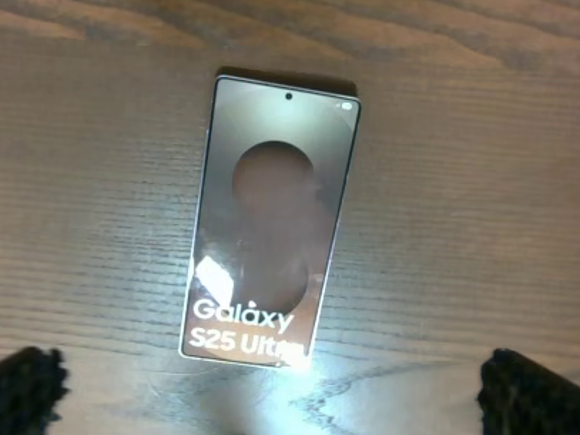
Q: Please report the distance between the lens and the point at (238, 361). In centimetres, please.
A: 27.4 cm.
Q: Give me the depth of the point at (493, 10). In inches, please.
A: 9.6 in.
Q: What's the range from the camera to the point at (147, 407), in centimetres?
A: 28.6 cm.
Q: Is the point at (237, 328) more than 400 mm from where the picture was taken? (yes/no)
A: No.
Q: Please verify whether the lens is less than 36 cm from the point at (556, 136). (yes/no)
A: Yes.
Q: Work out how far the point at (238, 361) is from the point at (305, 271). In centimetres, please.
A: 6.8 cm.
